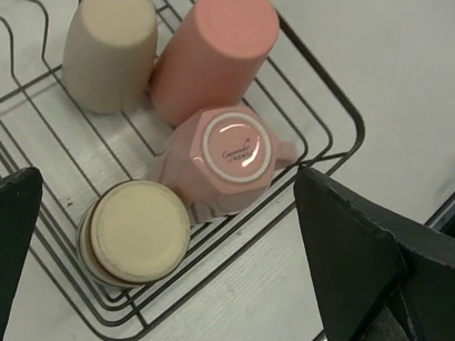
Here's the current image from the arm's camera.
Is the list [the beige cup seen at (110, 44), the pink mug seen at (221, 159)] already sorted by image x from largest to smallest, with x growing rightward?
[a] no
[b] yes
[a] no
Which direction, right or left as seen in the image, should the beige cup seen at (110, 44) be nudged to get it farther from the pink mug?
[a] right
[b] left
[b] left
